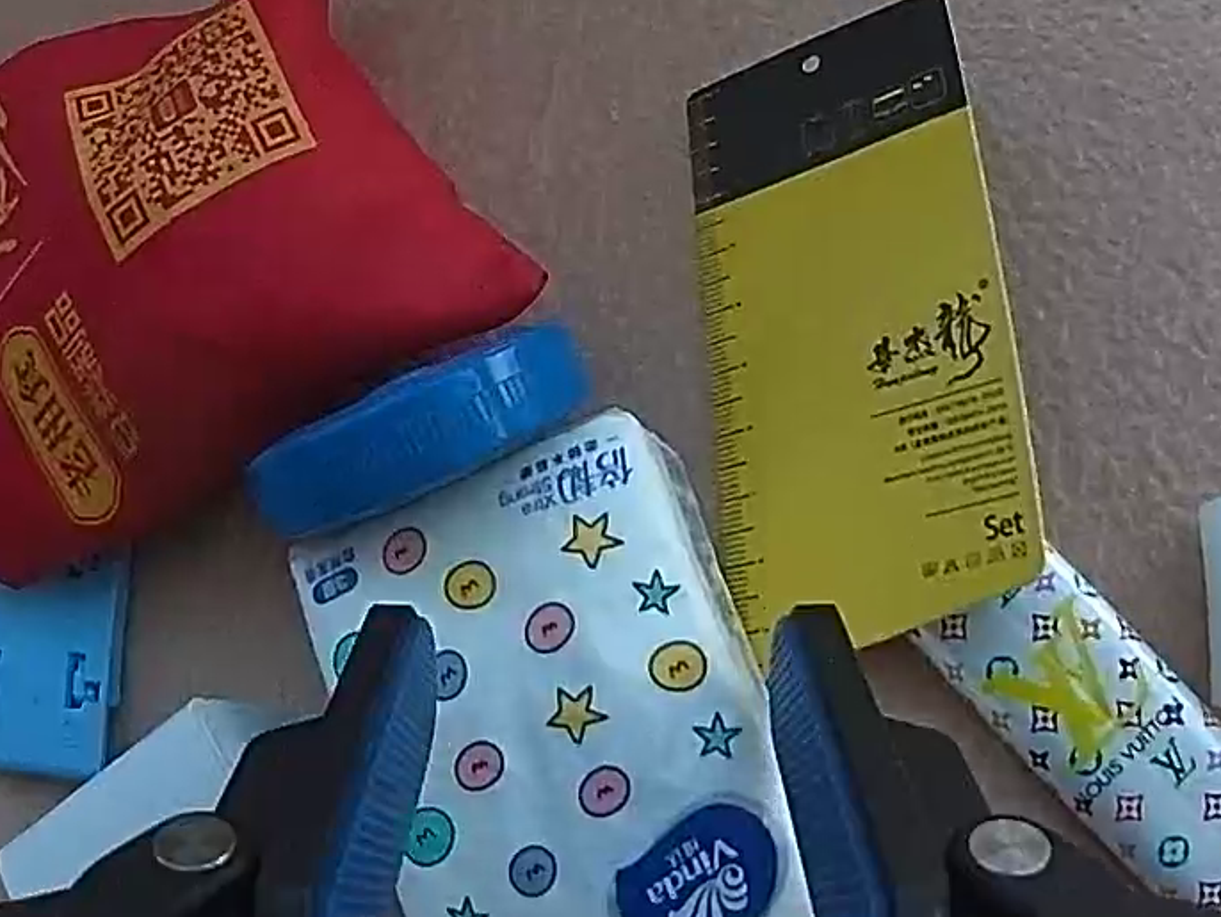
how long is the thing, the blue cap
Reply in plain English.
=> Looks like 4.9 cm.
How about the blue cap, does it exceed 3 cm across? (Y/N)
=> N
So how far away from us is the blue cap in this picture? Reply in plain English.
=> Somewhere near 13.7 cm.
